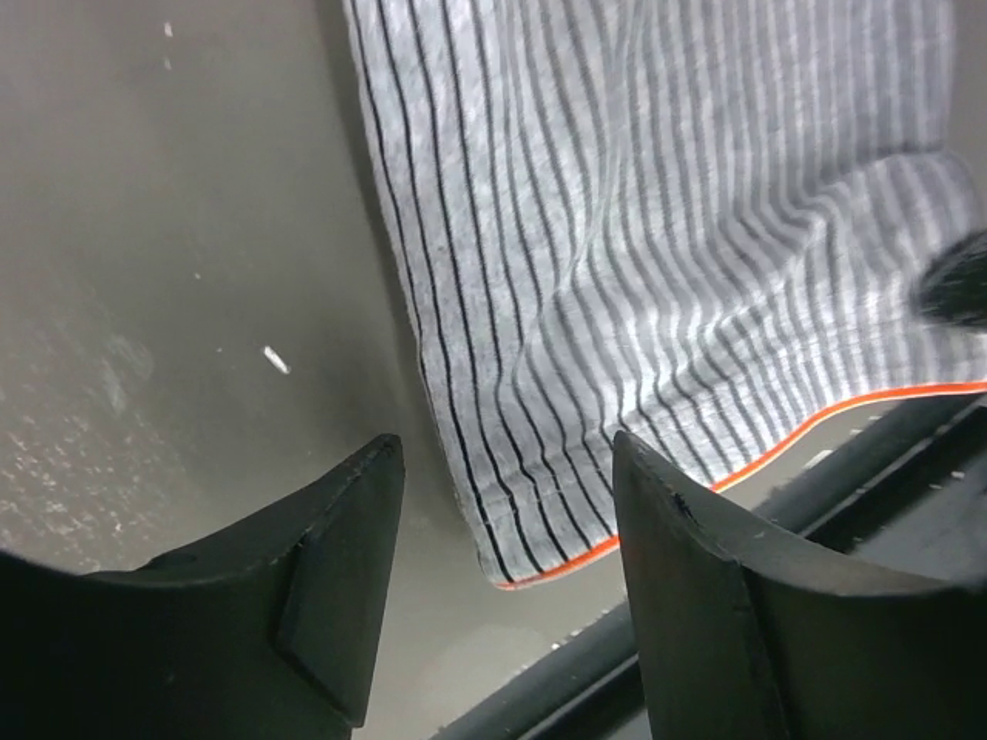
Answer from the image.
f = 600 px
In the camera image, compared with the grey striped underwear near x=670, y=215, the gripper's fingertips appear lower.
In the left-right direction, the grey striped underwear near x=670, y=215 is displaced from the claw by 4.4 centimeters right.
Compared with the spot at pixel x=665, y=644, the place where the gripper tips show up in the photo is higher.
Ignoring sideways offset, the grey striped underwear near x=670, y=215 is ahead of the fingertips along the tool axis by 5.7 centimeters.
